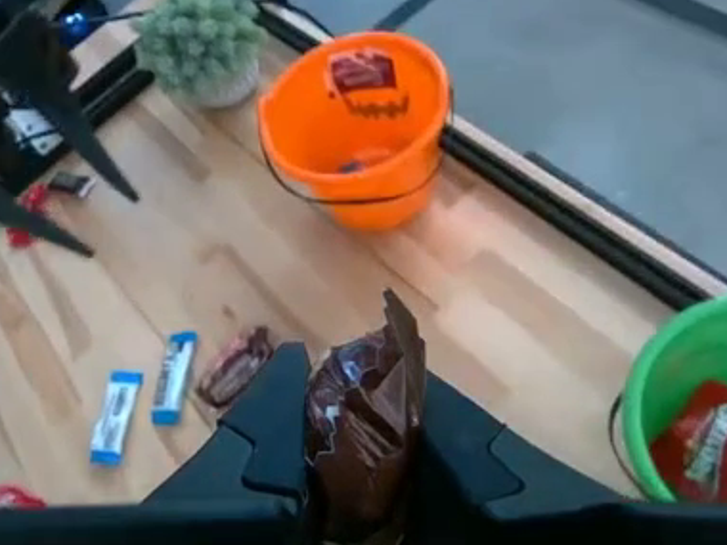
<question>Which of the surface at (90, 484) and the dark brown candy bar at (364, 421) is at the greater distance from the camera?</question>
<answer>the surface at (90, 484)</answer>
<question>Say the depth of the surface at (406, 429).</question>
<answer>83 millimetres</answer>
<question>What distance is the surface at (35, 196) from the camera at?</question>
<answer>698 millimetres</answer>
